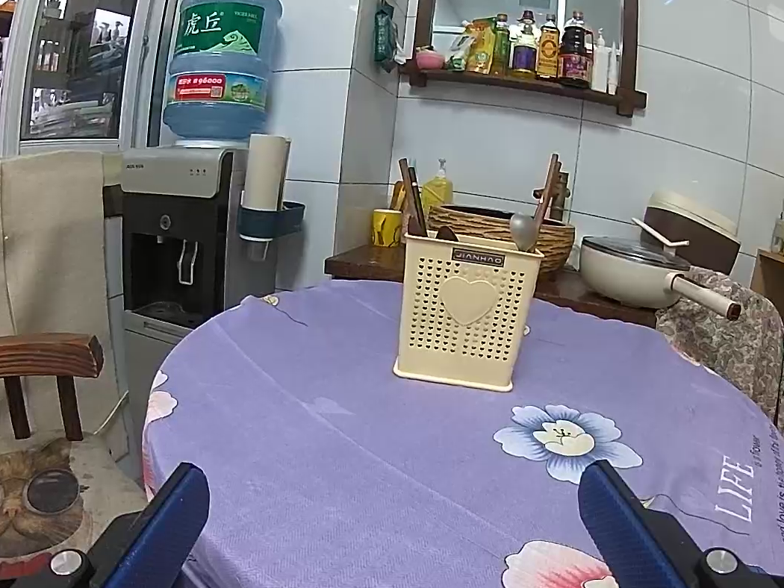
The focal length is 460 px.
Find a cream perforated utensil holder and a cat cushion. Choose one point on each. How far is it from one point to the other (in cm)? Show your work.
Cream perforated utensil holder: at (468, 290), depth ≈ 46.1 cm
Cat cushion: at (70, 498), depth ≈ 36.7 cm
Offset in the image plane ≈ 46.4 cm
Depth offset = 46.1 - 36.7 = 9.4 cm
Straight-line distance = √(offset in the image plane² + depth offset²) = √(46.4² + 9.4²) = 47.3 cm
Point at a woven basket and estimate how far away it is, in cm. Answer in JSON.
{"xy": [485, 222], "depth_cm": 100.0}
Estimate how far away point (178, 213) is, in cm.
92.1
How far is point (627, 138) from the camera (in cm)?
120.3
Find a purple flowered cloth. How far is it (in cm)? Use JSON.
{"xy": [393, 549], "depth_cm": 26.2}
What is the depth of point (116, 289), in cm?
103.0
